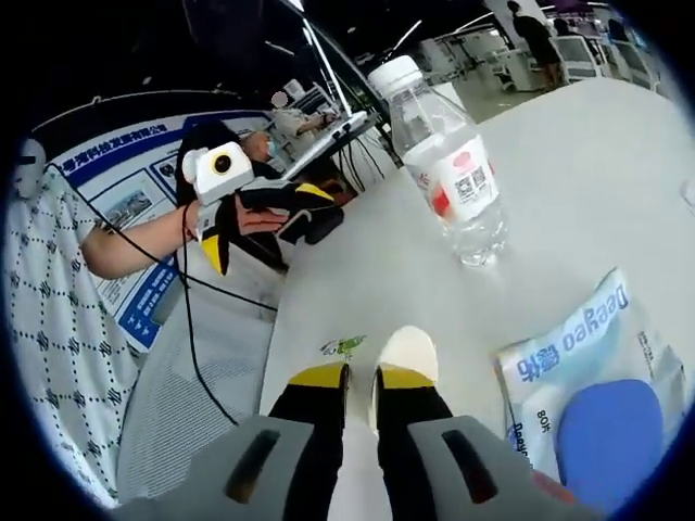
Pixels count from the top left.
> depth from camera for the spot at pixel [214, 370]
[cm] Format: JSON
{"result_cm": 24.3}
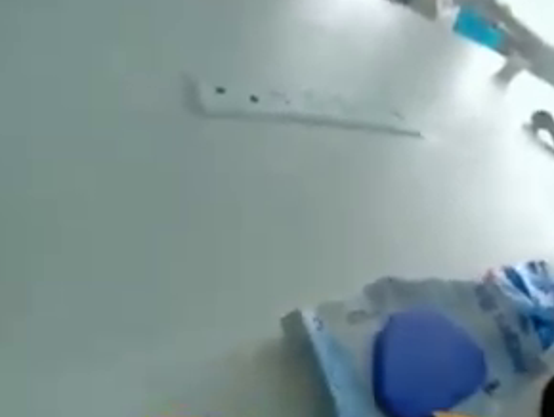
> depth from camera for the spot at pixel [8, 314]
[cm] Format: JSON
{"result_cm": 17.8}
